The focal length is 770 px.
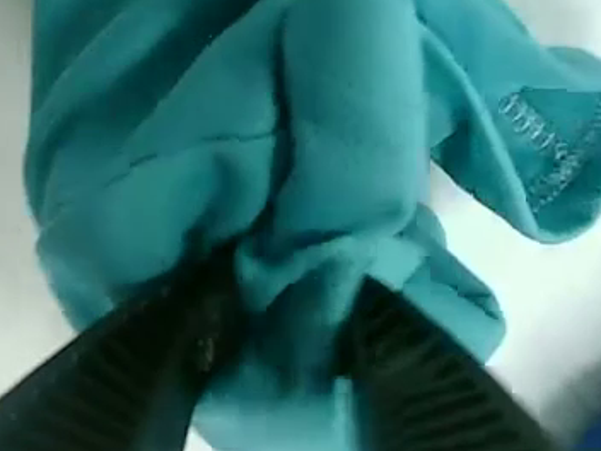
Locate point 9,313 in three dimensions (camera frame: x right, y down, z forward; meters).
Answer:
(-0.073, 0.022, 0.193)

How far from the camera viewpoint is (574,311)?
0.214 metres

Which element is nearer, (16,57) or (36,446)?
(36,446)

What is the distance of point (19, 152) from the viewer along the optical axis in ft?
0.600

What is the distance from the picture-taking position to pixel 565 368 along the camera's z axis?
218 mm

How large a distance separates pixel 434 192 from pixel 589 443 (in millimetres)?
80

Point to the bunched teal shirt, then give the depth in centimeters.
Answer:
(217, 106), 12.1 centimeters

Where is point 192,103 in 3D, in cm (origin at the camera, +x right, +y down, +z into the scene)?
(-1.8, -2.0, 12.3)

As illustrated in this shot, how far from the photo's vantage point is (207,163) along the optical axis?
4.89 inches

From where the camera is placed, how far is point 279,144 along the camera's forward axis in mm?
122

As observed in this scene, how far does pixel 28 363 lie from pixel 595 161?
5.80 inches

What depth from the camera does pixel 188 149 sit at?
124mm

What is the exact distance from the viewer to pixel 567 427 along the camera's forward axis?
222 mm

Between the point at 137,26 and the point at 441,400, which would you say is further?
the point at 137,26

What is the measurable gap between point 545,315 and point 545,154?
2.05 inches

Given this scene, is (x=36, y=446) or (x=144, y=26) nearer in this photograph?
(x=36, y=446)

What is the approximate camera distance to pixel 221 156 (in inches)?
4.84
